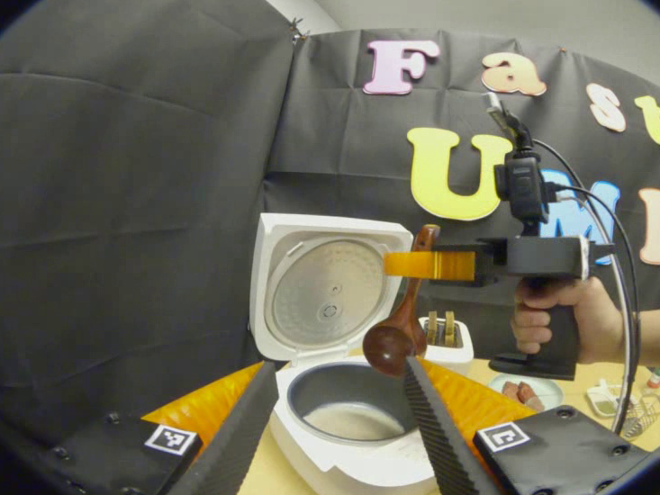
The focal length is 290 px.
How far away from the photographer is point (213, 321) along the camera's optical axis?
0.873 m

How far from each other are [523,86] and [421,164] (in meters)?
0.559

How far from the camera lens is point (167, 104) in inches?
25.08

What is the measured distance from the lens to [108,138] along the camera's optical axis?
0.521 m

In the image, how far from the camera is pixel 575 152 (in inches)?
26.10

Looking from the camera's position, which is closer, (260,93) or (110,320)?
(110,320)

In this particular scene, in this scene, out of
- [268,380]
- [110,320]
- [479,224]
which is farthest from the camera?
[479,224]

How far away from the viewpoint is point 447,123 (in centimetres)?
84.3

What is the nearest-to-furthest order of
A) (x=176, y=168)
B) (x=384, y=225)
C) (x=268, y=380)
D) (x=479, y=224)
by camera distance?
(x=268, y=380)
(x=384, y=225)
(x=176, y=168)
(x=479, y=224)

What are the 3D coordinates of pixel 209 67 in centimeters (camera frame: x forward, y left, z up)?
(70.6, 40.2, 66.3)

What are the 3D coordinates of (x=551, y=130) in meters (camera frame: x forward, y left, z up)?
(0.694, -0.766, 0.460)

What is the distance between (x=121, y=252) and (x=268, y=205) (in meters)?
0.570

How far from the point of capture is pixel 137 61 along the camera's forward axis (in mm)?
500

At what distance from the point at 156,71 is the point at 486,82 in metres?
1.101

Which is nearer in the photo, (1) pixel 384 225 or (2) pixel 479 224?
(1) pixel 384 225

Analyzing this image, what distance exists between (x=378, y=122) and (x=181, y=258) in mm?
825

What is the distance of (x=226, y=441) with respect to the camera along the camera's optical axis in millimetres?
69

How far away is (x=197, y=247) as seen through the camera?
2.654 ft

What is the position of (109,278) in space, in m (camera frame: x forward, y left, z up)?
(0.584, 0.576, -0.095)

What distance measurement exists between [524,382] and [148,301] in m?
1.069

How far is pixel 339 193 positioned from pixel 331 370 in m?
0.691

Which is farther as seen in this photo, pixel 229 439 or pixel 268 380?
pixel 268 380

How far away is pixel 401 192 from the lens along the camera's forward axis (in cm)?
90.2
